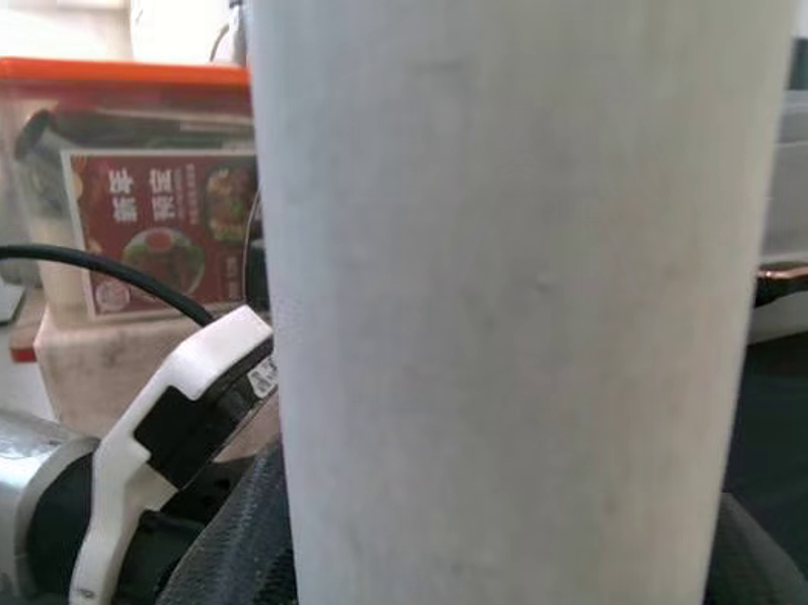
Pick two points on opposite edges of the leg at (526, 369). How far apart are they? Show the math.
Physical size ~ 4.4 cm
Opposite edges: (279, 369), (741, 369)
Apparent size = 741 - 279 = 462 px
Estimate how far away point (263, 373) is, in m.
0.18
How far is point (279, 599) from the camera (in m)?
0.06
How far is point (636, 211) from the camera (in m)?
0.05
